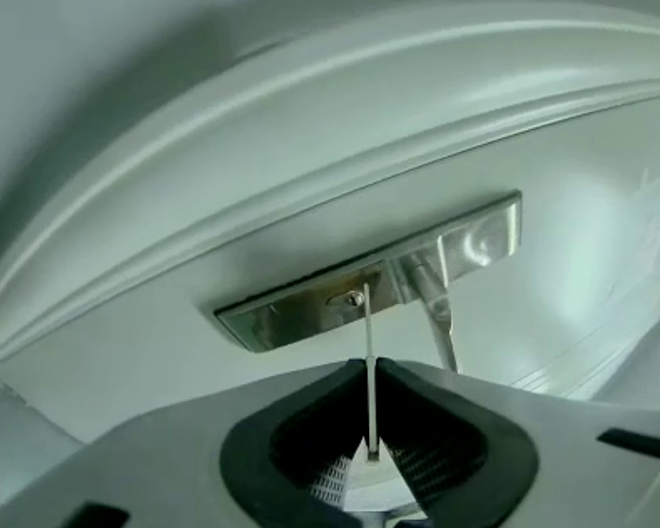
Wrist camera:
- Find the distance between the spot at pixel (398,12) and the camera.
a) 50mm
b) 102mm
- b)
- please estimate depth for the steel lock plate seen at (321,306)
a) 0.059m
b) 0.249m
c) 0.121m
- b)
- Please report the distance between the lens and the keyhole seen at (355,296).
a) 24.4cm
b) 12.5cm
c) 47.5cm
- a)
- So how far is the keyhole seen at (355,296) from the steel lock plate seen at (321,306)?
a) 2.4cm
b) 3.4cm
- b)
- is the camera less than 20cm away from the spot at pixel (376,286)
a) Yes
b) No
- b)
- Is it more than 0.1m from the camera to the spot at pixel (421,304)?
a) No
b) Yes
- b)
